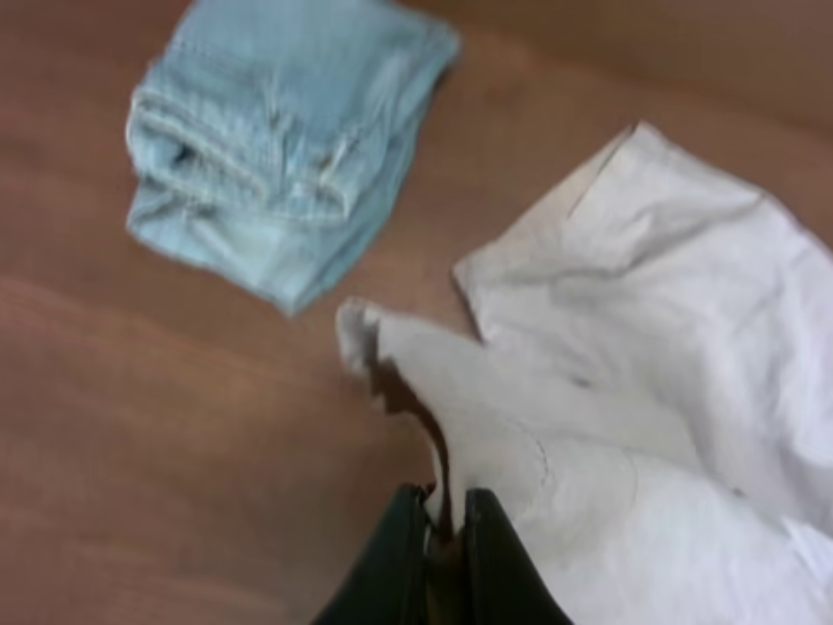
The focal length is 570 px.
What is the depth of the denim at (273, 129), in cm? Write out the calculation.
Real span ≈ 21.3 cm
Edges: (147, 76), (401, 183)
Span in the image = √((401 - 147)² + (183 - 76)²) = 276 px
Distance from the camera = focal length · real span / span in the image = 570 · 21.3 / 276 = 44.0 cm
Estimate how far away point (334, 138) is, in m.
0.472
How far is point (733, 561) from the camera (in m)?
0.395
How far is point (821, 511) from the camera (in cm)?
44.4
